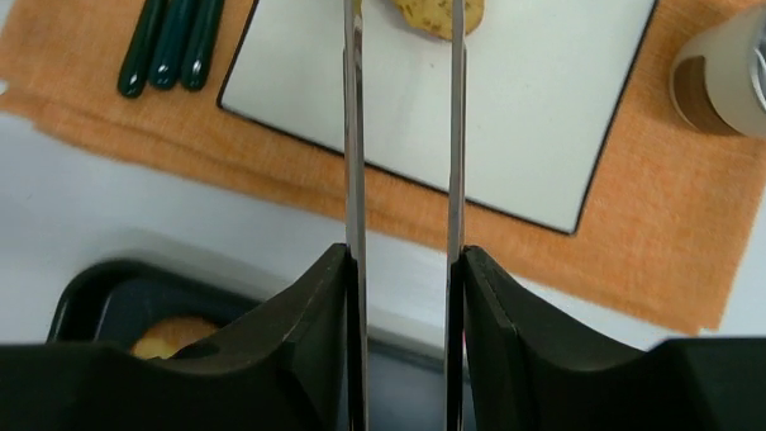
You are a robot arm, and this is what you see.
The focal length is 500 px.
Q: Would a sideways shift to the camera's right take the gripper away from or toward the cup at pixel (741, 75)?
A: Toward
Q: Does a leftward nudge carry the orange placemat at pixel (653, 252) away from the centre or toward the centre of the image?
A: Toward the centre
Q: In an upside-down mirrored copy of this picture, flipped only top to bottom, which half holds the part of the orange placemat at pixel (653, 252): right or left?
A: Right
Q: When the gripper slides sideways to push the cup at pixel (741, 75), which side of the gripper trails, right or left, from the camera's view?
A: Left
